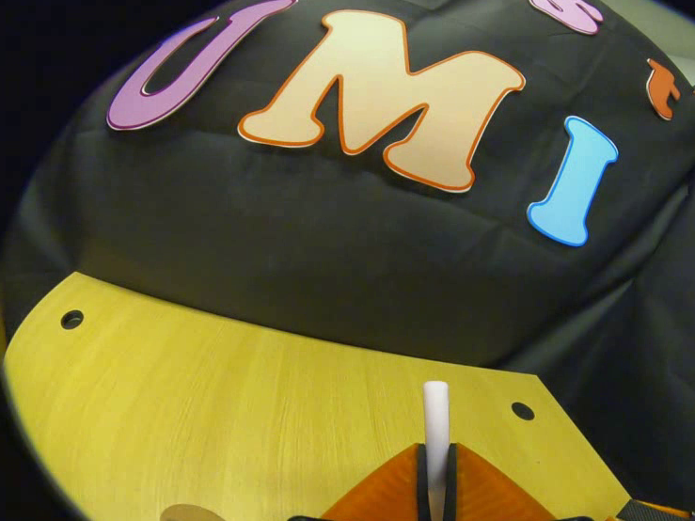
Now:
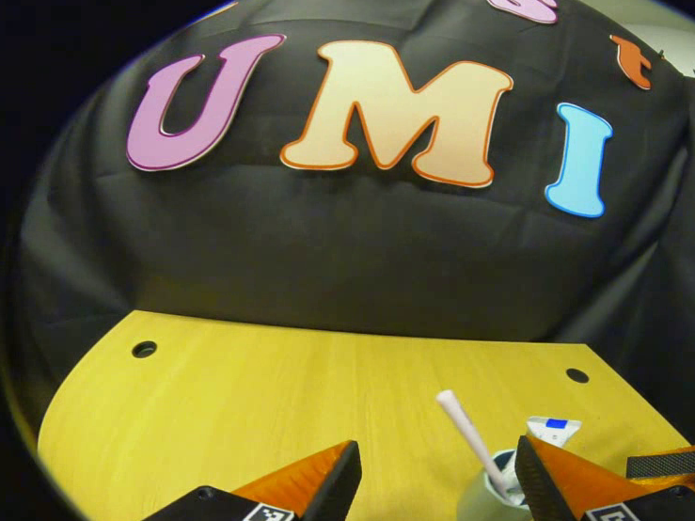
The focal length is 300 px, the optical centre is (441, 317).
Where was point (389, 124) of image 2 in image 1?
[369, 105]
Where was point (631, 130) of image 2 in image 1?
[637, 158]
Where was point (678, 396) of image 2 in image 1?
[624, 441]
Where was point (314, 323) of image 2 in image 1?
[245, 315]
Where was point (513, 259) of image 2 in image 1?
[475, 276]
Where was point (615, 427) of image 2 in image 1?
[554, 474]
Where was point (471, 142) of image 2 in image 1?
[458, 140]
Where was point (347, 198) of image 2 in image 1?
[301, 182]
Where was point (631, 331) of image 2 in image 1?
[584, 369]
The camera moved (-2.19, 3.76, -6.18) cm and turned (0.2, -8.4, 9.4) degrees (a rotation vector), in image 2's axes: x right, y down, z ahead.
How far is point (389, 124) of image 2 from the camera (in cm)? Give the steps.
Same point in image 1: (369, 105)
Lens distortion: too large to triangulate
Depth by eye ≈ 39.8 cm
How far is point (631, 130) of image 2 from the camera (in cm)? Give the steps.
Same point in image 1: (637, 158)
Lens distortion: too large to triangulate
Depth by eye ≈ 49.0 cm
